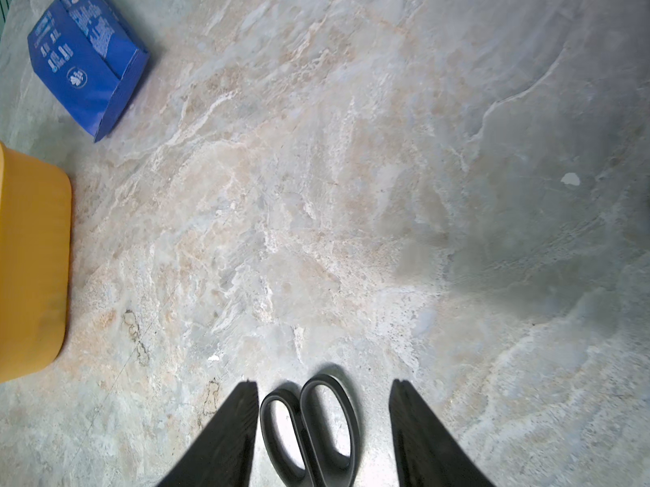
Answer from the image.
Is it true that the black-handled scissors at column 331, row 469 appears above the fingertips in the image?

No.

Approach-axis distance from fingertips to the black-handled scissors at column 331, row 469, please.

36 mm.

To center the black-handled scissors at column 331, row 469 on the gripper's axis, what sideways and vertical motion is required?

Right 8 mm and down 118 mm.

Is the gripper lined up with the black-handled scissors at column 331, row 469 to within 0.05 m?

No.

